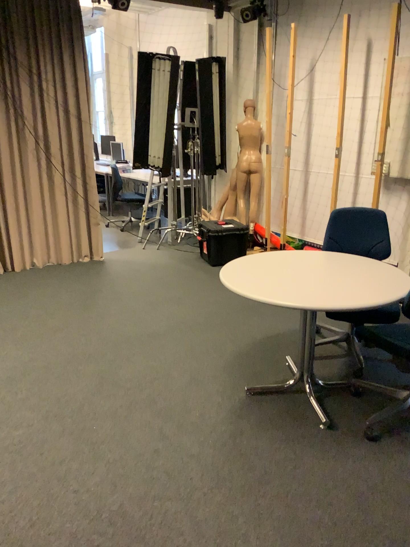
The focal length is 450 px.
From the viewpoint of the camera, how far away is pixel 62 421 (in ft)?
7.80

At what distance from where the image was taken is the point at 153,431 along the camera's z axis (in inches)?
90.6

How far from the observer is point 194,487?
1.95 m

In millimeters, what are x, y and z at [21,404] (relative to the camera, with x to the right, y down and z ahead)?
(-1016, 757, 2520)

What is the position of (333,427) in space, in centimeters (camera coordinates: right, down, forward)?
(67, 82, 234)

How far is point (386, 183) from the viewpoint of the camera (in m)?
4.06

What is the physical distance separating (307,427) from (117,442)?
3.17ft

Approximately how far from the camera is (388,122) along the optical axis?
3.96 metres

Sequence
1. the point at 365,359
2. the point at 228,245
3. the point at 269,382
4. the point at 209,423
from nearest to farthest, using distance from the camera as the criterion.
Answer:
the point at 209,423, the point at 269,382, the point at 365,359, the point at 228,245

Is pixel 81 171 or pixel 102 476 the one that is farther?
pixel 81 171

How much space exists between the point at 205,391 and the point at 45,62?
364 centimetres

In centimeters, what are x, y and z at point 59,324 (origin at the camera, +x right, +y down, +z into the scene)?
(-112, 44, 351)

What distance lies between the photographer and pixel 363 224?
3072mm

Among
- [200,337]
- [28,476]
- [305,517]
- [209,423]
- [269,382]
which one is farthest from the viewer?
[200,337]

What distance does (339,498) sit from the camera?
1900 mm

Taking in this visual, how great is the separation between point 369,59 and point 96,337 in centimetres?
353

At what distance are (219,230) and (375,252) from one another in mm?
2136

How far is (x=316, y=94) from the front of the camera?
4.94 metres

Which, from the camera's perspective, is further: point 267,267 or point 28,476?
point 267,267

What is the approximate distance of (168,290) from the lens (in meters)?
4.23

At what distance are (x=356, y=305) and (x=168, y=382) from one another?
1.28 m

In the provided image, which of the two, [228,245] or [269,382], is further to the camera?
[228,245]

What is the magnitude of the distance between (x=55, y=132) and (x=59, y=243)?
1.17 metres
